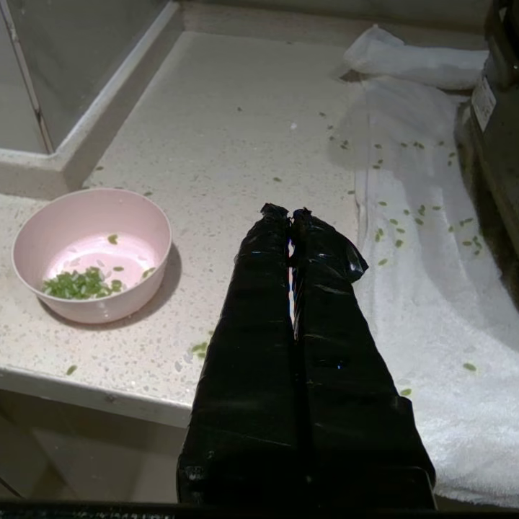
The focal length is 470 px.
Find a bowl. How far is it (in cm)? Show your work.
Pixel: (96, 238)
Endpoints: (45, 304), (149, 200)
Span in pixels = √((149 − 45)² + (304 − 200)²) = 147 px
Physical span ≈ 11.8 cm
Depth = focal length × physical span / span in pixels = 470 × 11.8 / 147 = 37.7 cm
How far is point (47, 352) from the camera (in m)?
0.344
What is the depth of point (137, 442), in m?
0.429
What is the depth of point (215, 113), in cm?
56.3
